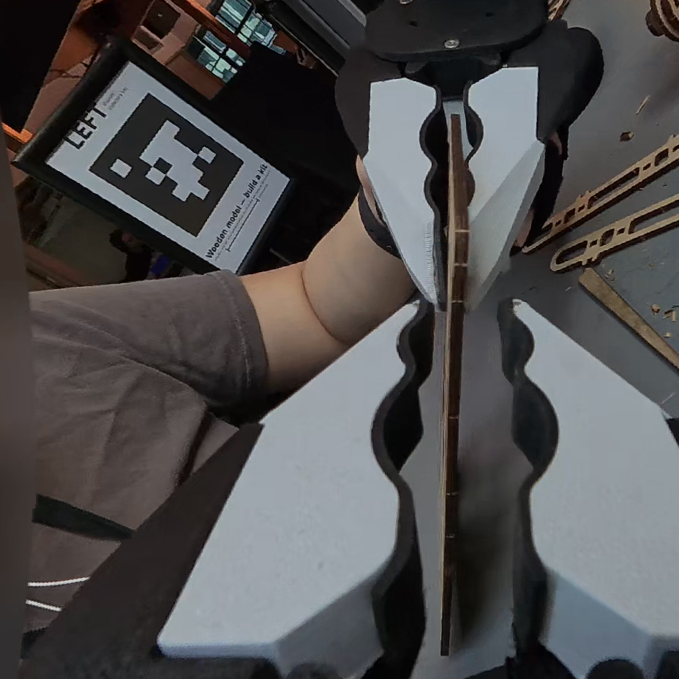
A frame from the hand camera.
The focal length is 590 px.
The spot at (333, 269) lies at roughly 457 millimeters from the camera.
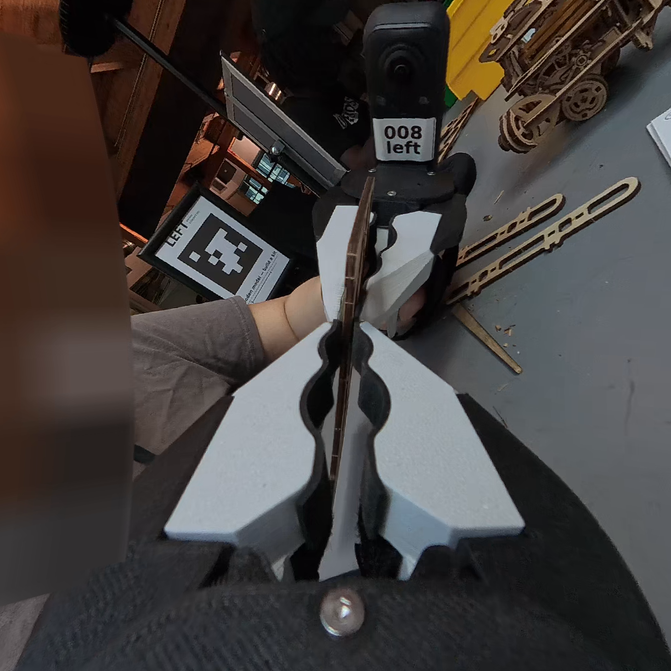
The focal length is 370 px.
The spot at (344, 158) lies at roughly 948 millimeters from the camera.
